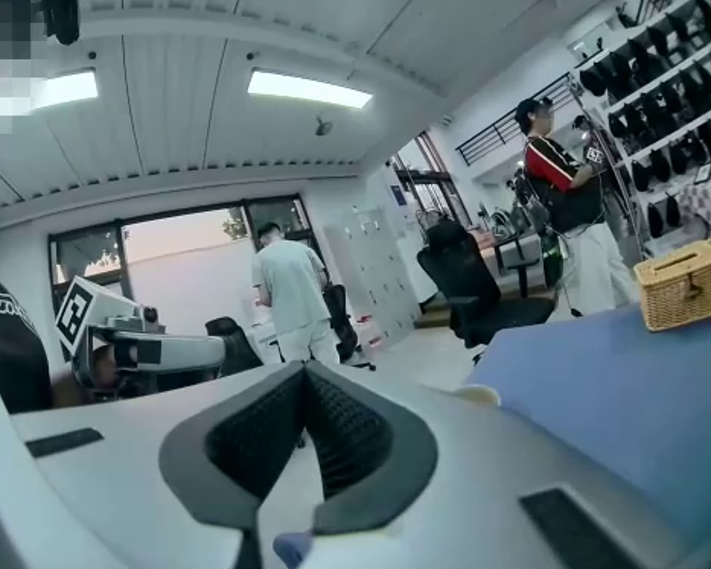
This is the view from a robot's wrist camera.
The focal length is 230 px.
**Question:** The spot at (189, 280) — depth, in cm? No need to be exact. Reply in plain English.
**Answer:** The spot at (189, 280) lies at roughly 237 cm from the camera.

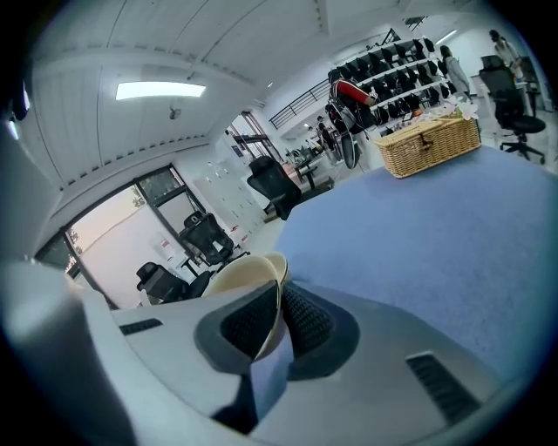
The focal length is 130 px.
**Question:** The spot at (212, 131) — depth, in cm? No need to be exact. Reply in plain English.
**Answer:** The spot at (212, 131) lies at roughly 302 cm from the camera.

